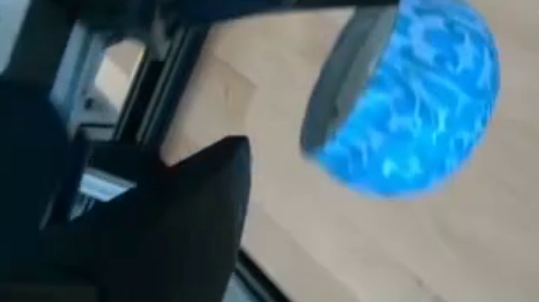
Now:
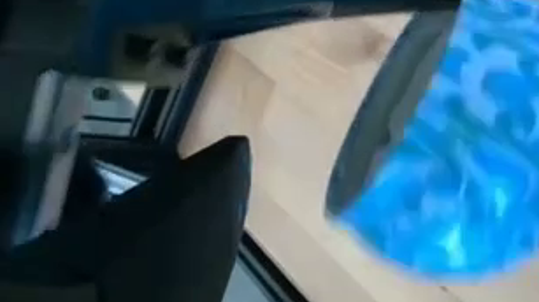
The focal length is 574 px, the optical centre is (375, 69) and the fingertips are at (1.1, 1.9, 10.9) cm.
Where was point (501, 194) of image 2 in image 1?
[441, 111]
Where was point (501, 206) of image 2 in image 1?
[441, 121]
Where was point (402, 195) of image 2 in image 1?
[373, 119]
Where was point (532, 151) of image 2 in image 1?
[459, 80]
